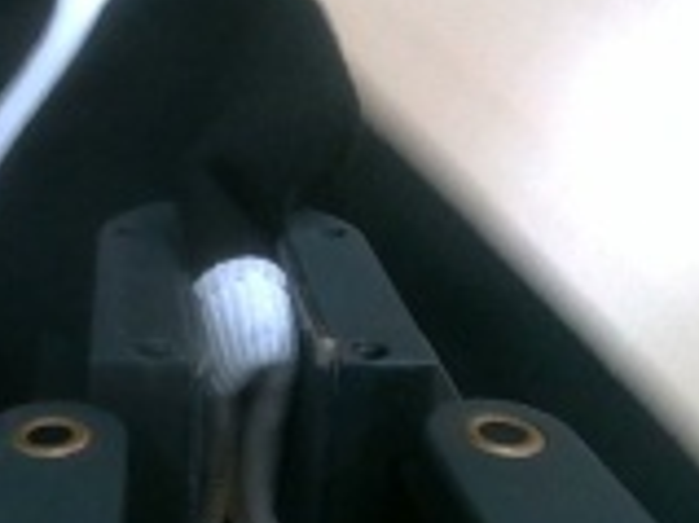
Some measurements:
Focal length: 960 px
farther from camera: the spot at pixel (459, 428) or the spot at pixel (639, 230)? spot at pixel (639, 230)
Compare the depth of the spot at pixel (239, 142) and the spot at pixel (59, 90). Which is farther? spot at pixel (59, 90)
Is distance camera to the spot at pixel (94, 472) smaller than 4.3 cm? no
In this picture, how far from the camera is the spot at pixel (507, 169) in centimeters? No need to be exact. Digits only. 23
i need the depth for the spot at pixel (375, 446)
(Unit: centimeters) No need to be exact. Digits only. 8
What distance is there between the spot at pixel (59, 90) and the spot at pixel (459, 428) in centimeters? No need to be exact. Digits only. 10
